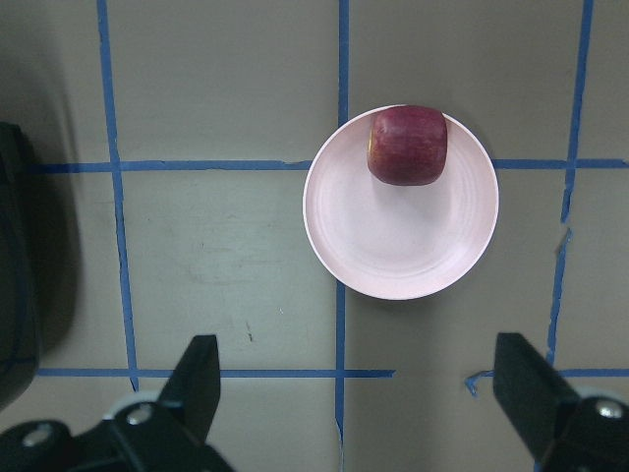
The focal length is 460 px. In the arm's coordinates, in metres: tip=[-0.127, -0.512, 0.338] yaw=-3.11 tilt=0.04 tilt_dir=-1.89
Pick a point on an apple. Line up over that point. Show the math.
Apple: pixel (407, 151)
Where the gripper would land: (337, 217)
Gap right in the picture ≈ 0.061 m
Gap up in the picture ≈ 0.066 m
Picture right, in the arm's axes = (cos(yaw), sin(yaw)) = (cos(-3.11), sin(-3.11)) = (-1.000, -0.032)
Picture up, in the arm's axes = (-sin(yaw), cos(yaw)) = (0.032, -1.000)
Move = gap right × picture right + gap up × picture up = 0.061 × (-1.000, -0.032) + 0.066 × (0.032, -1.000) = (-0.059, -0.068) m
Target = tip + move = (-0.127, -0.512) + (-0.059, -0.068) = (-0.186, -0.580) m
Distance to move = √((-0.059)² + (-0.068)²) = 0.090 m
Already lined up (within 0.02 m)? 0.090 ≥ 0.02, so no
